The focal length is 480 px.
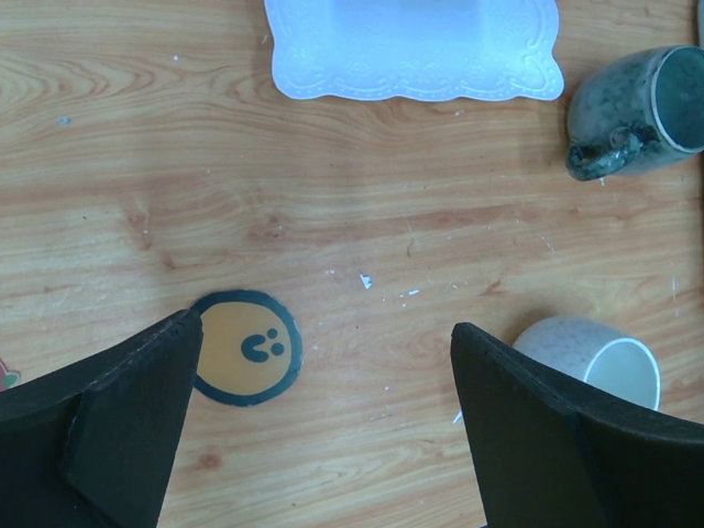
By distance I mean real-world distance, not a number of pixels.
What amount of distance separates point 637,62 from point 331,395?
13.48 inches

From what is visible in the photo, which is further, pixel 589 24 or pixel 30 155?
pixel 589 24

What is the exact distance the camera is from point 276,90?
0.341 m

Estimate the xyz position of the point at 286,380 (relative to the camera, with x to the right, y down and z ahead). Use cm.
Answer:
(-4.9, 8.5, 34.7)

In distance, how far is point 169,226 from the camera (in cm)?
31.6

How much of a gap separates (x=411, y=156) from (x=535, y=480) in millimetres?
318

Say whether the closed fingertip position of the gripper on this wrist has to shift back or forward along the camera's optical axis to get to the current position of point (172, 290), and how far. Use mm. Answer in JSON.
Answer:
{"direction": "forward", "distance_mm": 169}

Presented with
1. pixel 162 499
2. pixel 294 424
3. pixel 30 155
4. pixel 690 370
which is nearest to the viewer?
pixel 162 499

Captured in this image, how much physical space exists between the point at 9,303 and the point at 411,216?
28.6 centimetres

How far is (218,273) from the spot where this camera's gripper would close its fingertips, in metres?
0.199

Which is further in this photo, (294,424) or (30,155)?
(294,424)

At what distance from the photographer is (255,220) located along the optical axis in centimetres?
33.7

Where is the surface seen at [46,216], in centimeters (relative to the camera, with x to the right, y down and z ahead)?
(-19.4, -3.0, 28.9)

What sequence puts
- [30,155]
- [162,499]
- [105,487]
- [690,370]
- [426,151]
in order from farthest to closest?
[690,370] → [426,151] → [30,155] → [162,499] → [105,487]

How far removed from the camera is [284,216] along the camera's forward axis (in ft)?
1.131

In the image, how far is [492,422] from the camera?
112 mm

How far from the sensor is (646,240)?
473 mm

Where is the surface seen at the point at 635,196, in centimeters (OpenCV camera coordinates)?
(27.1, -6.5, 46.7)

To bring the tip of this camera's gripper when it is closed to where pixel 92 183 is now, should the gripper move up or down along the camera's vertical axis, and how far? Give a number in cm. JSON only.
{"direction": "up", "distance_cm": 7.3}

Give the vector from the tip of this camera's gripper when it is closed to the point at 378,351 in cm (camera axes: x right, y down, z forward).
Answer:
(2.9, 4.8, 22.5)

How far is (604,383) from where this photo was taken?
387 mm

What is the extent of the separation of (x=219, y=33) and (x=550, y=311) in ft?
1.162

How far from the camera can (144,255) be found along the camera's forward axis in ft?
1.021

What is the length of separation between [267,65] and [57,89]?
139 millimetres

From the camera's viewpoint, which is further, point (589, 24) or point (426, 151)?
point (589, 24)

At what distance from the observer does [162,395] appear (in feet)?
0.372

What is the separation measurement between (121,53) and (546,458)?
335 mm
